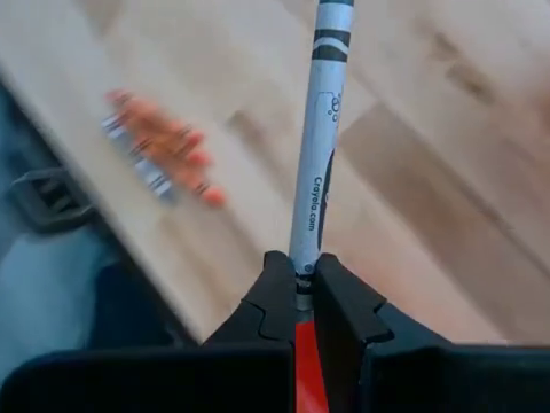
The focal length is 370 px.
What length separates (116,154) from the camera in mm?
308

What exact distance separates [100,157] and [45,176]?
0.044 m

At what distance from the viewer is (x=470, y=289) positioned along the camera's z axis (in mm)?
223

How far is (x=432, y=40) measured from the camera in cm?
21.3

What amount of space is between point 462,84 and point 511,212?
0.256ft

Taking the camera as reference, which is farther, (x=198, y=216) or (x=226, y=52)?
(x=198, y=216)

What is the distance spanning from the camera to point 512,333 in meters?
0.217

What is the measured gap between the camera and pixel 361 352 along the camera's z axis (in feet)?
0.197

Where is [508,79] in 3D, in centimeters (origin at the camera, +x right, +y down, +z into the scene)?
(12.7, -6.9, 20.2)

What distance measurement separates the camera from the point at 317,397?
263 millimetres

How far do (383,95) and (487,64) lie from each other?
0.057 meters

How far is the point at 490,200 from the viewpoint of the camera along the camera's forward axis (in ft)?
0.697

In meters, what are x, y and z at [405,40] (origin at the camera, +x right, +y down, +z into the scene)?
(0.076, -0.097, 0.218)

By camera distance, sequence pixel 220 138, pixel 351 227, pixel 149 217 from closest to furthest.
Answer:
1. pixel 351 227
2. pixel 220 138
3. pixel 149 217

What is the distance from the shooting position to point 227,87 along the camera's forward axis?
263 mm

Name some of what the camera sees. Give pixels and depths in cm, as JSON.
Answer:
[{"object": "grey crayon", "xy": [320, 149], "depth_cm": 9.2}]

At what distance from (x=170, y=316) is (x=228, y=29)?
0.228 meters

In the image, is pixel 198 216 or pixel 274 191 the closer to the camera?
pixel 274 191
